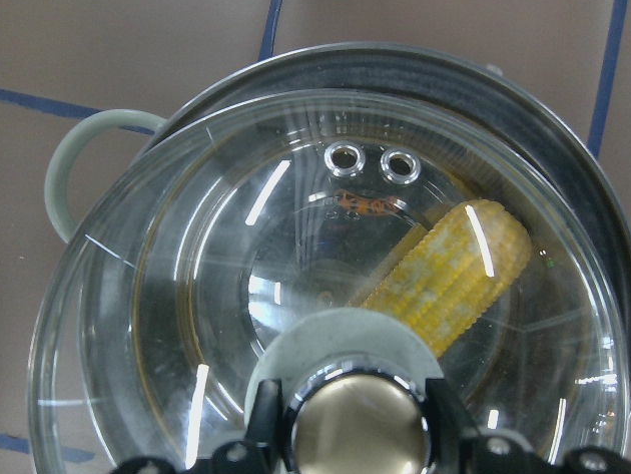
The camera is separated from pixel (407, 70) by 21 centimeters.
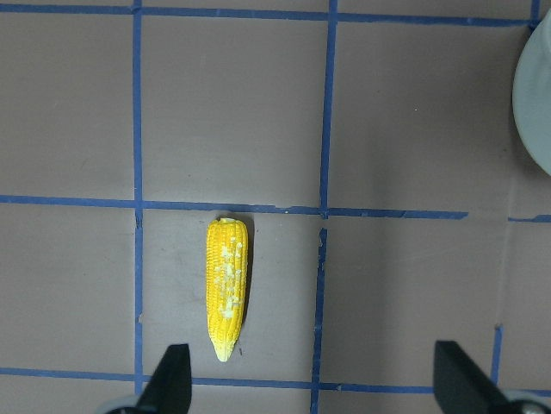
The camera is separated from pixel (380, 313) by 53 centimeters.
